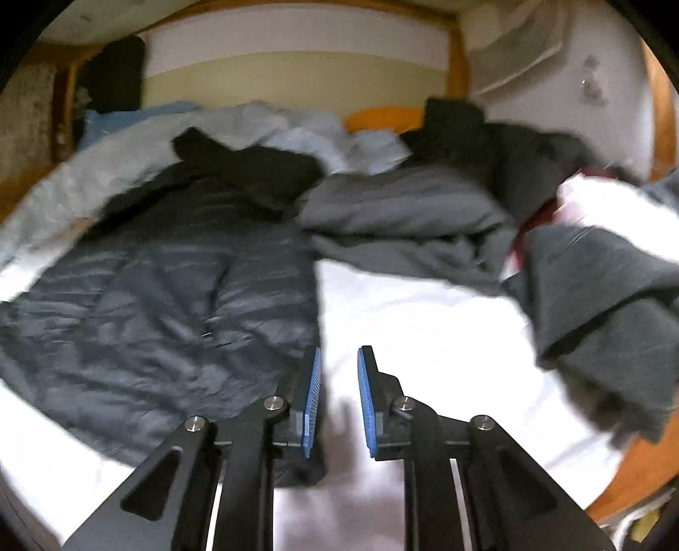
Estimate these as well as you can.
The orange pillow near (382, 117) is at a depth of 83.7 centimeters.
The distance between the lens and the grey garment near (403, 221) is 28.3 centimeters.
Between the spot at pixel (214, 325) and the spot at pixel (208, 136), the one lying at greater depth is the spot at pixel (208, 136).
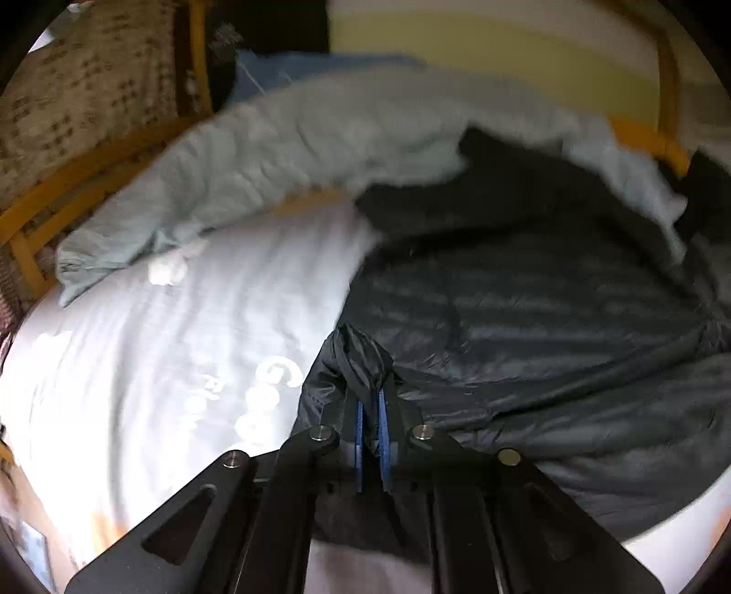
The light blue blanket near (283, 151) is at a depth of 48.2 centimeters.
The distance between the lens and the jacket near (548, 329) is 19.2 centimeters.
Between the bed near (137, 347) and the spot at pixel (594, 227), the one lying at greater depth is the spot at pixel (594, 227).
